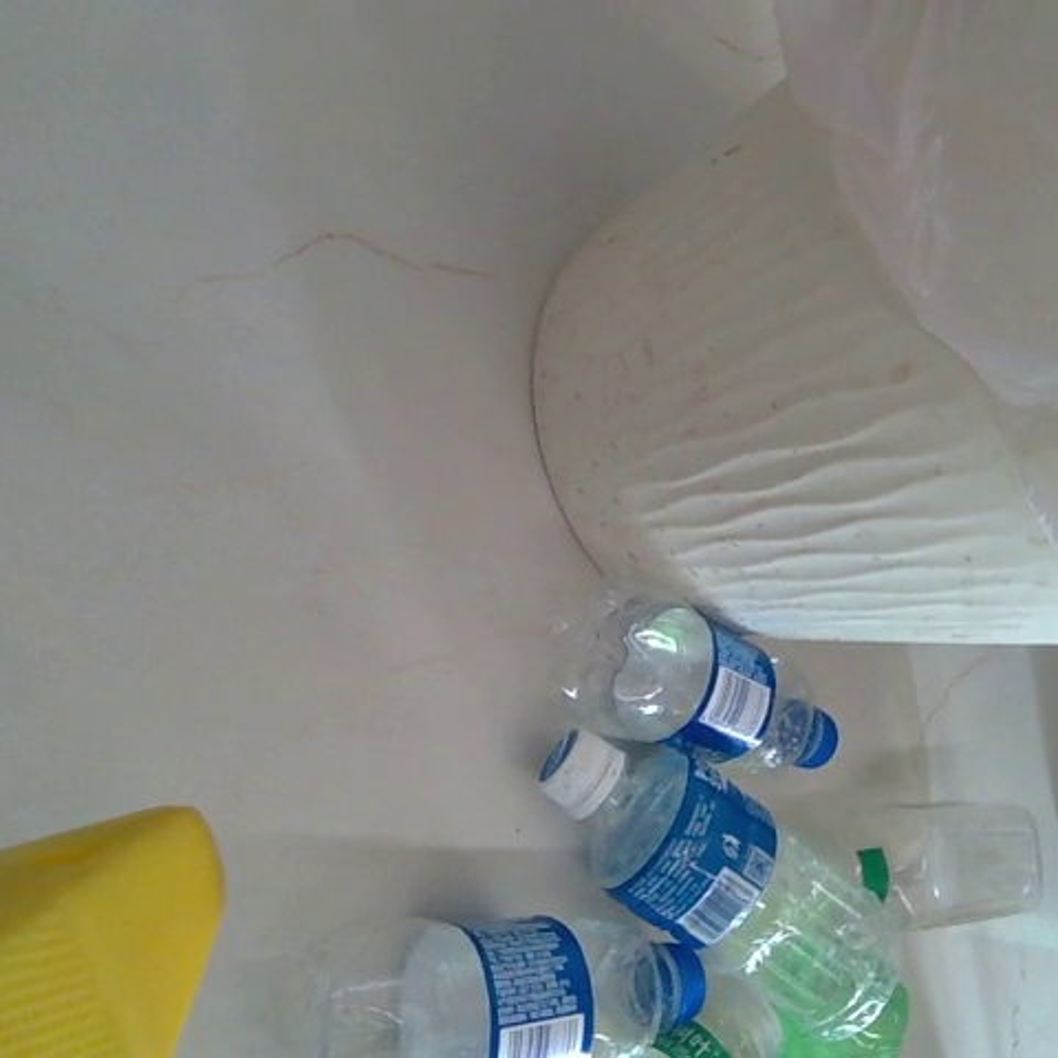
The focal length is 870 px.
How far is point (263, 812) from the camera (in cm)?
28.4
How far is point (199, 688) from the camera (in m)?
0.28
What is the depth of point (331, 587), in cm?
31.0
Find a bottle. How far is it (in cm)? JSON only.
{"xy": [538, 986], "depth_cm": 27.9}
